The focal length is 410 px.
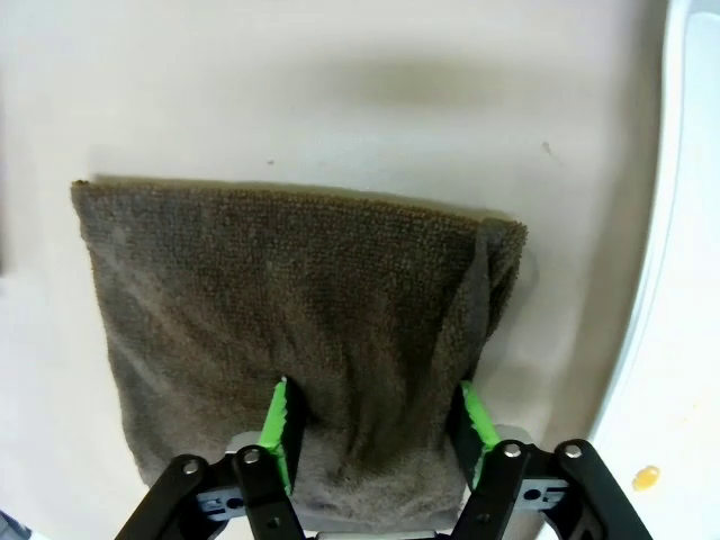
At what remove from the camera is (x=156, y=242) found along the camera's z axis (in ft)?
0.430

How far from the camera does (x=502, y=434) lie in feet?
0.336

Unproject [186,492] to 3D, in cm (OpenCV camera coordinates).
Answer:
(-4.1, 5.0, 8.1)

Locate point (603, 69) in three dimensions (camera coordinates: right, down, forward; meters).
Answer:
(0.078, -0.067, 0.104)

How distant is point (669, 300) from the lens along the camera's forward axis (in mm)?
125

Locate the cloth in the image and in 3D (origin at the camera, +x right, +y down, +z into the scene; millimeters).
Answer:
[282,282], at (-25, 2, 129)

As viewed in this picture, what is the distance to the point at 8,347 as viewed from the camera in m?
0.179

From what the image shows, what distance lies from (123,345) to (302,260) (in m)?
0.090

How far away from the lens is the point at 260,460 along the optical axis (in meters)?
0.094

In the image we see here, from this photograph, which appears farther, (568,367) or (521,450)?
(568,367)

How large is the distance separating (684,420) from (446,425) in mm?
125

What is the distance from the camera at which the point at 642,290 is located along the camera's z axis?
12.3 cm

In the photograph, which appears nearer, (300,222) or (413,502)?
(300,222)

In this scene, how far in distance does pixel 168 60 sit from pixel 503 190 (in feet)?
0.400

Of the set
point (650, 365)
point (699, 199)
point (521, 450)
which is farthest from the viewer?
point (650, 365)

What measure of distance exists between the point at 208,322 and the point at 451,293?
3.30 inches

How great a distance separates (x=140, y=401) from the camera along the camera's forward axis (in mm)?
160

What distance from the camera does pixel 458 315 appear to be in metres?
0.125
